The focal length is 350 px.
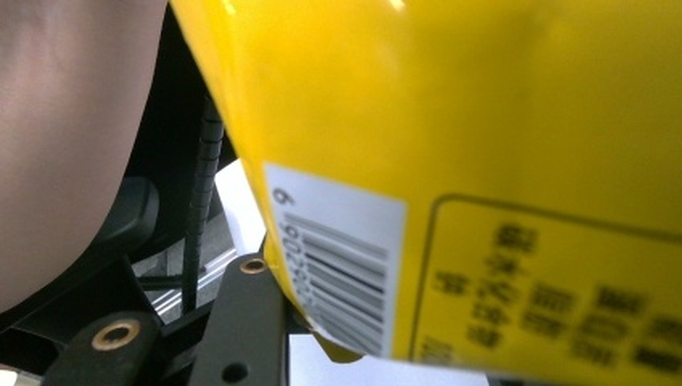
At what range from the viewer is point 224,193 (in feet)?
1.25

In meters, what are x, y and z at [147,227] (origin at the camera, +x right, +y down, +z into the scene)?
(-0.142, 0.026, 0.257)

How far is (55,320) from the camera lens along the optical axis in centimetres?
26.4

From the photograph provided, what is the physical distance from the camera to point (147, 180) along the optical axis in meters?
0.29

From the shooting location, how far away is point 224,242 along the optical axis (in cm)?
130.6

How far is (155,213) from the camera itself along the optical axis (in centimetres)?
27.3

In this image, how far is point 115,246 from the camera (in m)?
0.24

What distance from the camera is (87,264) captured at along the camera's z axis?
9.44 inches

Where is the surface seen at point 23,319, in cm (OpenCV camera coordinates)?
(-22.5, 9.0, 24.7)

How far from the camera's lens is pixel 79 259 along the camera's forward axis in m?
0.24

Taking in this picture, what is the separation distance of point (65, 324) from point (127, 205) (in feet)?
0.35

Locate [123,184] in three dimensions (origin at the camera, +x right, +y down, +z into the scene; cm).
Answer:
(-18.3, -0.7, 29.2)

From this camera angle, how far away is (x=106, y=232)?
24.5 cm
